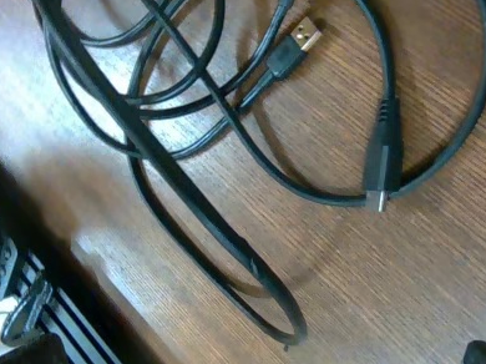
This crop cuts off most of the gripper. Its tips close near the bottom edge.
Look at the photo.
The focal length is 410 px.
The alignment correction needed for the small plug @ (385, 147) in the tool frame is 2.1 in right and 0.8 in up.
Along the tool axis, the small plug @ (385, 147) sits beyond the tool tip by 4.1 in.
